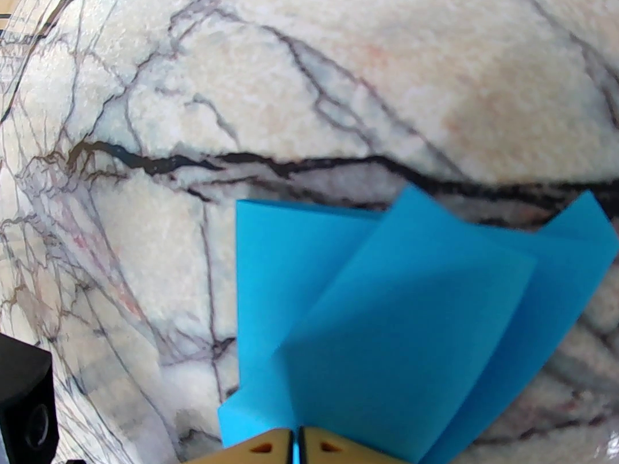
[request] Determine the displacement, expressed in the gripper frame, that brings the fingertips to the paper near (395, 329).
[reply] 1.5 cm right, 3.7 cm up, 0.7 cm back
